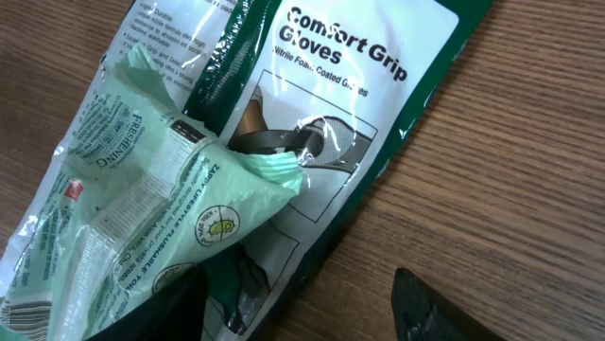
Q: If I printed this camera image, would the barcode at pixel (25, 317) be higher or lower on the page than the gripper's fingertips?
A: lower
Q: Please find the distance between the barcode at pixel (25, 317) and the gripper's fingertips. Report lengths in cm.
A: 9.3
